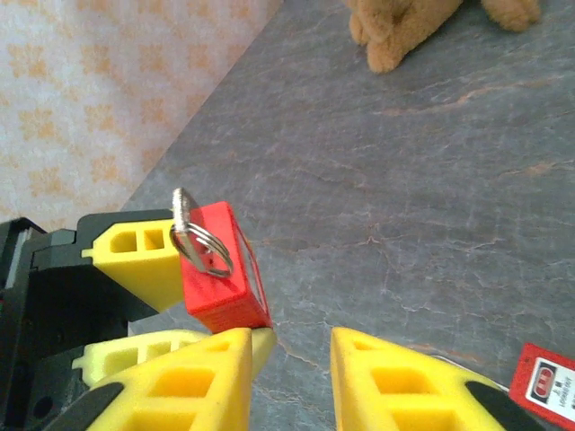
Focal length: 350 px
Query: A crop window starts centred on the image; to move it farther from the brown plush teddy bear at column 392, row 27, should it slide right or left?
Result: Left
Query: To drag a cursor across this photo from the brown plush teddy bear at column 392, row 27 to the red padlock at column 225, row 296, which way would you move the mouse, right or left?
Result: Left
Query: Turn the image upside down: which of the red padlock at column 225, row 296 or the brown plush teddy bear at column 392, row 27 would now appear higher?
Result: The red padlock
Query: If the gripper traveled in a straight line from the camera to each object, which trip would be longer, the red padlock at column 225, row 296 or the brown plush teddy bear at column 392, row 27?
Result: The brown plush teddy bear
